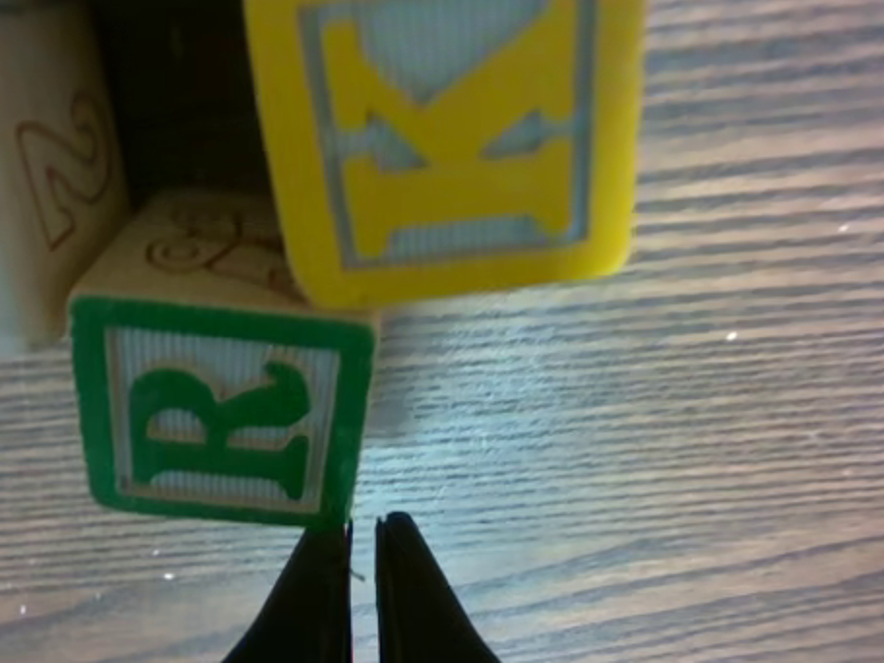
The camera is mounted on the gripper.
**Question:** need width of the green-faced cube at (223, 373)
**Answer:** About 2.9 centimetres

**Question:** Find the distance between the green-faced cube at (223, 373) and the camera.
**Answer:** About 6.3 centimetres

